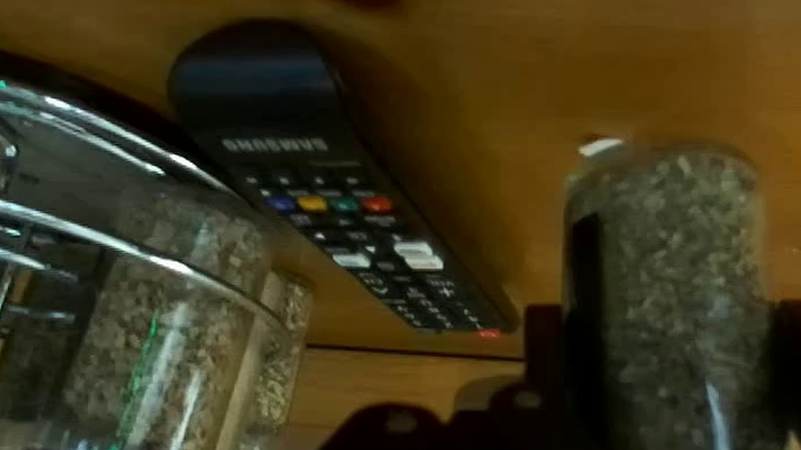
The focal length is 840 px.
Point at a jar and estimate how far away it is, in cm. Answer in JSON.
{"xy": [663, 211], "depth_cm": 15.2}
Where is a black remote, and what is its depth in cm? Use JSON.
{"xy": [256, 91], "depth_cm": 17.9}
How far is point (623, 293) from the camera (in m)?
0.15
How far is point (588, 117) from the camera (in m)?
0.20
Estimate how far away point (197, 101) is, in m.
0.18
